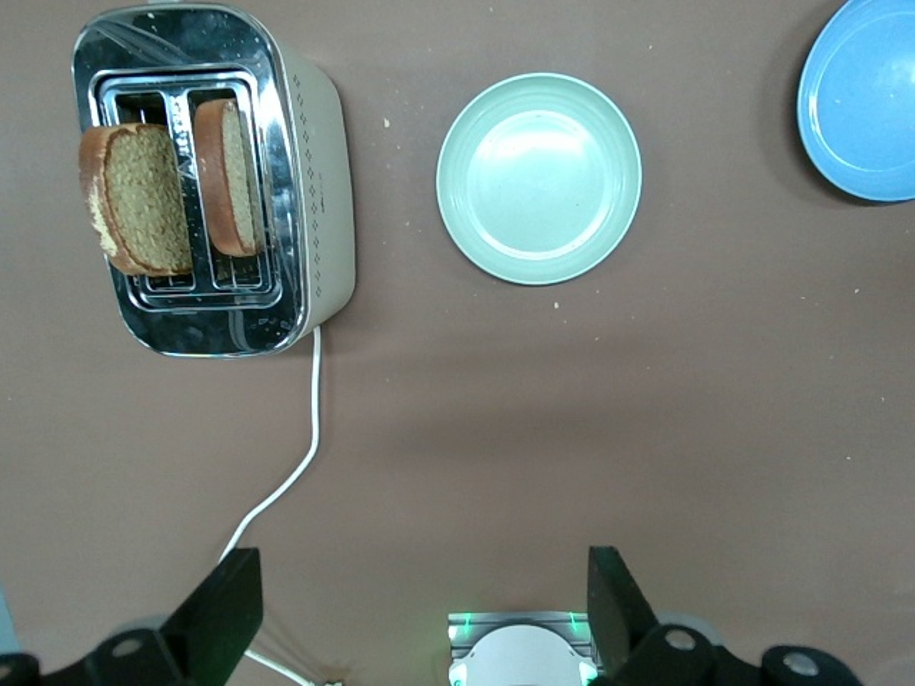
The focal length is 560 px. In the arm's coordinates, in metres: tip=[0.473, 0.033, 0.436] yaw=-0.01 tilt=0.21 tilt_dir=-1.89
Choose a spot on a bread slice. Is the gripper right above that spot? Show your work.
Bread slice: at (220, 143)
Where the gripper would land: (478, 289)
Offset right in the picture: about -0.153 m
Offset up in the picture: about 0.135 m
Picture right, in the arm's axes = (cos(yaw), sin(yaw)) = (cos(-0.01), sin(-0.01)) = (1.000, -0.010)
Picture up, in the arm's axes = (-sin(yaw), cos(yaw)) = (0.010, 1.000)
Move = offset right * picture right + offset up * picture up = -0.153 * (1.000, -0.010) + 0.135 * (0.010, 1.000) = (-0.152, 0.137) m
Goal = tip + move = (0.473, 0.033) + (-0.152, 0.137) = (0.321, 0.170) m
Distance to move = sqrt((-0.152)^2 + 0.137^2) = 0.205 m
Lined up (within 0.02 m)? 0.205 >= 0.02, so no
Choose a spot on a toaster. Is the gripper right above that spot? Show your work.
Toaster: at (150, 63)
Where the gripper would land: (478, 289)
Offset right in the picture: about -0.215 m
Offset up in the picture: about 0.192 m
Picture right, in the arm's axes = (cos(yaw), sin(yaw)) = (cos(-0.01), sin(-0.01)) = (1.000, -0.010)
Picture up, in the arm's axes = (-sin(yaw), cos(yaw)) = (0.010, 1.000)
Move = offset right * picture right + offset up * picture up = -0.215 * (1.000, -0.010) + 0.192 * (0.010, 1.000) = (-0.213, 0.194) m
Goal = tip + move = (0.473, 0.033) + (-0.213, 0.194) = (0.260, 0.227) m
Distance to move = sqrt((-0.213)^2 + 0.194^2) = 0.288 m
Lined up (within 0.02 m)? 0.288 >= 0.02, so no
